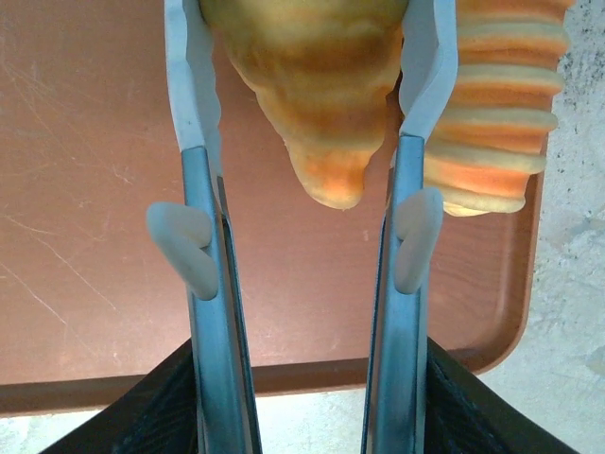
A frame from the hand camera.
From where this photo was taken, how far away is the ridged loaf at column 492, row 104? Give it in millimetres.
141 mm.
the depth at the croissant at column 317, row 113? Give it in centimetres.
14.0 cm.
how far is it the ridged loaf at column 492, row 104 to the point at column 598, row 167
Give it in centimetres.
10.6 cm.
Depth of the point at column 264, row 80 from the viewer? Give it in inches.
5.3 in.
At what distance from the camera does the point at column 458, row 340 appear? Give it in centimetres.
20.7 cm.
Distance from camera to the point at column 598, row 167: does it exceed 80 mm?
Yes.
